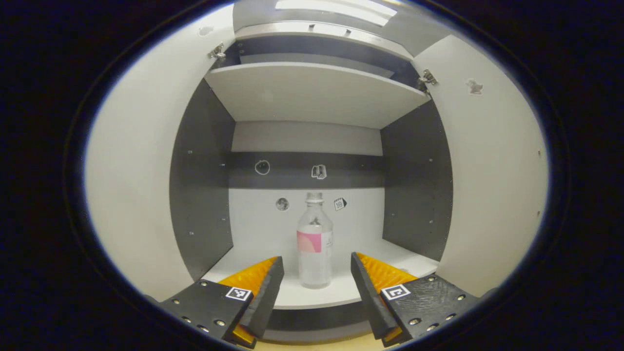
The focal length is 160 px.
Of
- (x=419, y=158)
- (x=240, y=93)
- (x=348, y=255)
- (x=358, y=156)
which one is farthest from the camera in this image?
(x=358, y=156)

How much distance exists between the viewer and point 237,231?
396 mm

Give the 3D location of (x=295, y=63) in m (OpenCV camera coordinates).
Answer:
(-0.031, -0.225, 0.199)

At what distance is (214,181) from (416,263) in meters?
0.532

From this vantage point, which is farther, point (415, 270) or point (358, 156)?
point (358, 156)

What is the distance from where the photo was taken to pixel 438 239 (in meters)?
0.245

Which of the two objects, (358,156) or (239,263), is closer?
(239,263)

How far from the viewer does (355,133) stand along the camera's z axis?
491 mm

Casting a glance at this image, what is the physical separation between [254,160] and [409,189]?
45.8cm

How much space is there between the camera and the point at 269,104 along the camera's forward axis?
337 millimetres

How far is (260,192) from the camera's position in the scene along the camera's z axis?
1.386 ft

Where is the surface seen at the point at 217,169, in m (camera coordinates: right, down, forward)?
(-0.227, -0.021, 0.321)

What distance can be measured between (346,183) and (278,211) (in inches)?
8.89

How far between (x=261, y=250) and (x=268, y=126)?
43.1 cm

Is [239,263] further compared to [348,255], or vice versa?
[348,255]

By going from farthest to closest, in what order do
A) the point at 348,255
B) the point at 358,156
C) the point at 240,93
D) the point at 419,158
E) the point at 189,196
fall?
the point at 358,156
the point at 348,255
the point at 419,158
the point at 240,93
the point at 189,196

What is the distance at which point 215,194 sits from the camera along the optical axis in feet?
1.009

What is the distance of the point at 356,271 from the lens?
0.390ft

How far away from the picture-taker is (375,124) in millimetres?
466

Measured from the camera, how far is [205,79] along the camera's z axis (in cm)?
18.4

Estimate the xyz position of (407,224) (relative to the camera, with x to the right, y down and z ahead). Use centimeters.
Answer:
(27.5, 15.4, 37.4)

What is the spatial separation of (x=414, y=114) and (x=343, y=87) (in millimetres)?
233

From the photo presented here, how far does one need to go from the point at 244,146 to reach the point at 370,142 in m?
0.409
